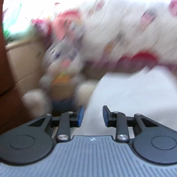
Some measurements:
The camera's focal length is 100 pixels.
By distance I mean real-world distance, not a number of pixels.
Question: What is the distance between the point at <100, 63> and the point at <92, 33>, measured point to point?
Answer: Approx. 159mm

Question: distance from camera to the point at <92, 17>?
Answer: Approx. 406mm

Question: Quick one: depth of the point at <111, 27>?
Answer: Approx. 393mm

Question: If I'm looking through this camera, how far away is the point at <29, 142>?
Answer: Approx. 55mm

Question: Say the depth of the point at <131, 22>.
Answer: Approx. 354mm

Question: How far off is the point at <109, 22> from whoever took this picture?
Answer: Approx. 387mm

Question: What's the depth of the point at <100, 63> in this frame?
Answer: Approx. 489mm

